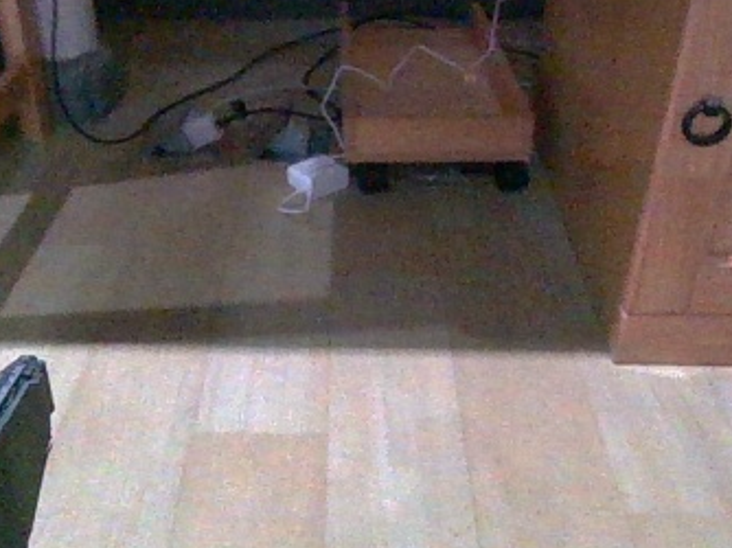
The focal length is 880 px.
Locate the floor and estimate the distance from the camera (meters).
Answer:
(349,494), 0.781 meters

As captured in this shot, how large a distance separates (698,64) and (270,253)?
0.545 meters

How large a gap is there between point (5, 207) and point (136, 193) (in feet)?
0.572

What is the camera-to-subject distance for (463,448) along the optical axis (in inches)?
32.55

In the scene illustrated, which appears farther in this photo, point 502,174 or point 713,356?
point 502,174

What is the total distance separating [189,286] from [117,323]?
9.8 cm

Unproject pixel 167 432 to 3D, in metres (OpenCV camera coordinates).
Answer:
(-0.188, 0.149, 0.834)

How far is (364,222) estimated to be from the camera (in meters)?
1.134

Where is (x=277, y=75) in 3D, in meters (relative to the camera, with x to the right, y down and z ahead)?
(-0.158, -0.352, 1.521)

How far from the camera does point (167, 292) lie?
1010mm

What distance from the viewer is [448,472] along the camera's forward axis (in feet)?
2.630

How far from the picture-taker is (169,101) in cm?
144.9

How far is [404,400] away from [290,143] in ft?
1.848

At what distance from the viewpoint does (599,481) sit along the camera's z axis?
0.797 metres

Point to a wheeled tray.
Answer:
[437, 110]

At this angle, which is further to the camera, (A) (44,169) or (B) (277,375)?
(A) (44,169)

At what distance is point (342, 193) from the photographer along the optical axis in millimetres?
1196

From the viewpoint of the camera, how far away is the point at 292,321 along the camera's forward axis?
3.184 ft

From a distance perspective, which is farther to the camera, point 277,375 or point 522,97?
point 522,97
